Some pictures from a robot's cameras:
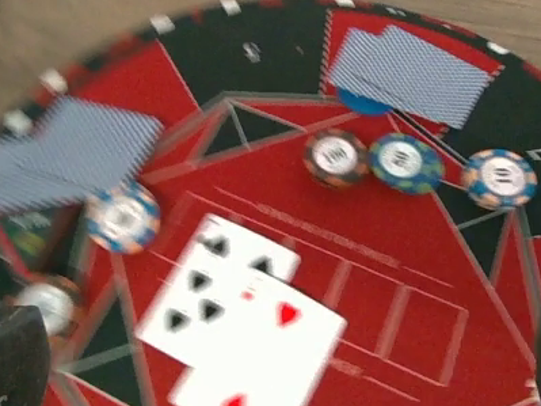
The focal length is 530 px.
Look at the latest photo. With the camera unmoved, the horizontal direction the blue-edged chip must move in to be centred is left.
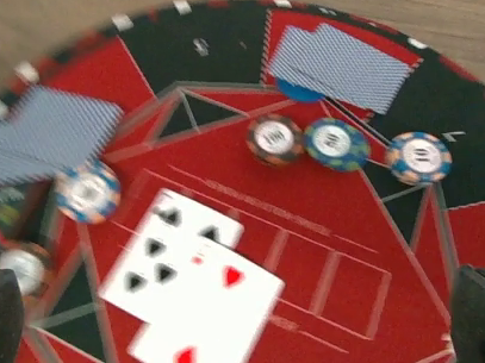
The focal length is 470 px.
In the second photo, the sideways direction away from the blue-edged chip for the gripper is left.
